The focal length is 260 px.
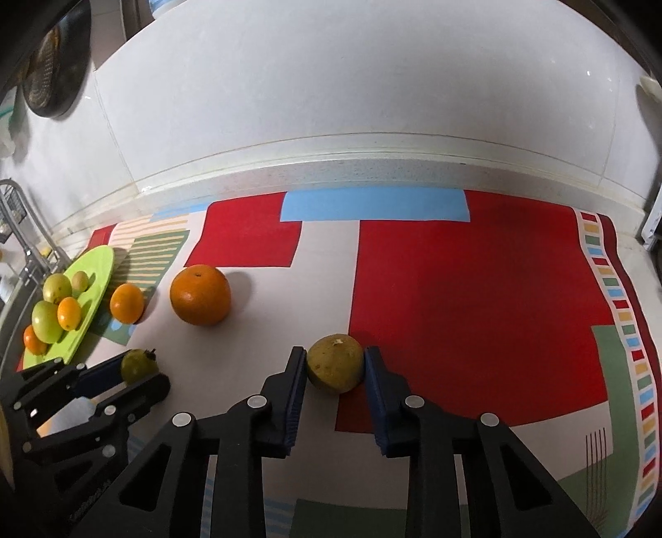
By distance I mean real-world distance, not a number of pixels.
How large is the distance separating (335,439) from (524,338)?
0.394 feet

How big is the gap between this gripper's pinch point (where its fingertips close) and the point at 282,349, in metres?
0.032

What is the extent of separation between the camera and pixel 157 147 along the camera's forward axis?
211mm

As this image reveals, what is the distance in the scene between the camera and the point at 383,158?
0.195 meters

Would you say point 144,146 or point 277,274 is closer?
point 277,274

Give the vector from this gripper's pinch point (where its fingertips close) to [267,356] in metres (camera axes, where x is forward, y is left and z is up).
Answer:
(0.007, 0.039, -0.004)

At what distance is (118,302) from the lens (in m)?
0.149

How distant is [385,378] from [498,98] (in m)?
0.234

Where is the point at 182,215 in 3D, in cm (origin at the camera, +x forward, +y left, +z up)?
(24.2, 17.0, 7.8)

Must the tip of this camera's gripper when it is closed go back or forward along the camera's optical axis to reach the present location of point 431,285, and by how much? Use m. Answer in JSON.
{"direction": "forward", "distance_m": 0.022}

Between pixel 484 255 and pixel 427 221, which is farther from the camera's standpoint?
pixel 427 221

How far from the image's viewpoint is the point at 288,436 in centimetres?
6.9

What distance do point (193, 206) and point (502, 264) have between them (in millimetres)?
300

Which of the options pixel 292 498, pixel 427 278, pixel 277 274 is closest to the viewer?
pixel 292 498

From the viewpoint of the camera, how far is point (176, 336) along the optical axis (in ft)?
0.496

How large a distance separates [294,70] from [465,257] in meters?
0.201

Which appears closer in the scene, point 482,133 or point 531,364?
point 531,364

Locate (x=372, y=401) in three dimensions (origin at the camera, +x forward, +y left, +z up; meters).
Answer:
(0.090, -0.015, -0.045)

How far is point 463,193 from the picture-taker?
0.189m

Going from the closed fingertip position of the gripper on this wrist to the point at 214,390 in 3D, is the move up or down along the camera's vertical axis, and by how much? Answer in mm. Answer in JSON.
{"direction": "down", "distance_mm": 23}

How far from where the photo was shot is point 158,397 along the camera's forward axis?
117 mm

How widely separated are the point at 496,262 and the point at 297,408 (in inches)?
6.14

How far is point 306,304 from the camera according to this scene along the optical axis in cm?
15.7

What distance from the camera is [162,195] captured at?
9.70 inches

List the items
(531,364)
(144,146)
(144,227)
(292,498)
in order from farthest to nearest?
(144,227)
(144,146)
(531,364)
(292,498)

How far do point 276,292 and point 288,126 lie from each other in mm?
151

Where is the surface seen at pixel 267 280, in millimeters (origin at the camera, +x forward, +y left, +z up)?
(175, 47, 3)
